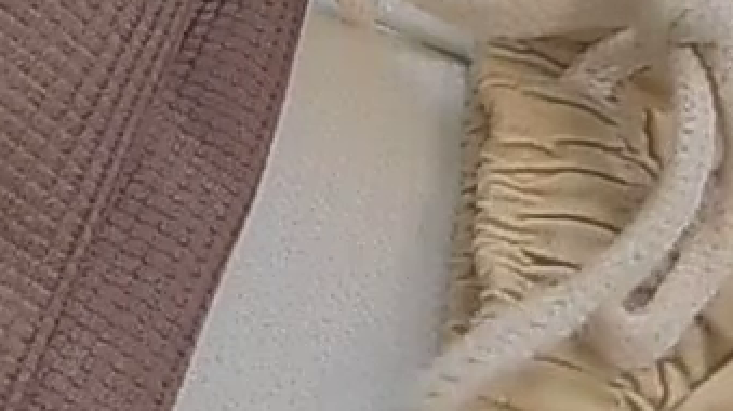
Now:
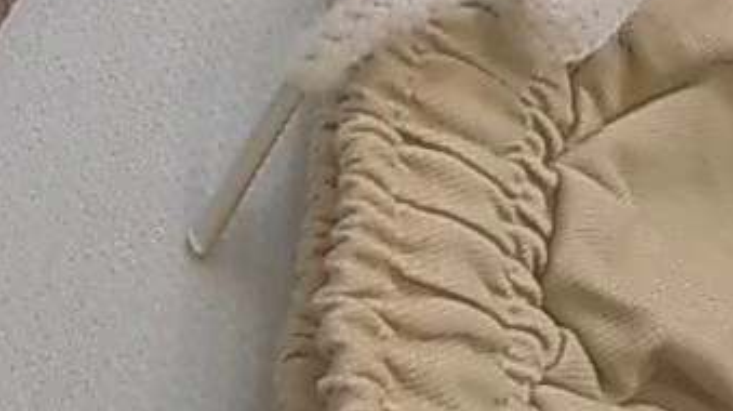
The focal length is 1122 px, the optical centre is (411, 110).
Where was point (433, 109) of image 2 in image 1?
[529, 410]
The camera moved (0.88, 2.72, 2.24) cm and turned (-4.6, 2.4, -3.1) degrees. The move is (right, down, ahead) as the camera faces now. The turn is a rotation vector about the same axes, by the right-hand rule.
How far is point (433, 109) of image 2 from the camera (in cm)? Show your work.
Match in image 1: (529, 410)
Lens distortion: too large to triangulate
Depth by eye: about 11.5 cm
